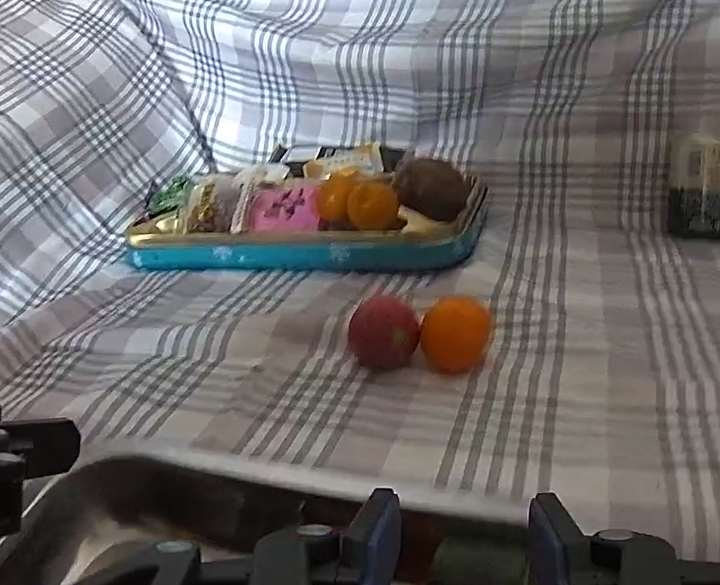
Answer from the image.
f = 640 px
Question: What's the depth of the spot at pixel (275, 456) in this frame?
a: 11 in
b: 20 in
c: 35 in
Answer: a: 11 in

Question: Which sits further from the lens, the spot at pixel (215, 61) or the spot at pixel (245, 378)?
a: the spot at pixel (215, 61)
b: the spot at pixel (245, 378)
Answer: a: the spot at pixel (215, 61)

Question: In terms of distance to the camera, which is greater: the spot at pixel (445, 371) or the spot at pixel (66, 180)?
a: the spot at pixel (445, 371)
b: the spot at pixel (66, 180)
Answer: b: the spot at pixel (66, 180)

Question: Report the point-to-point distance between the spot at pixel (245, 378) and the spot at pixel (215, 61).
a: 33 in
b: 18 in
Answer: b: 18 in

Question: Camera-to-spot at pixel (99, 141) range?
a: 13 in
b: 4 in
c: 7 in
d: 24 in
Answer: d: 24 in

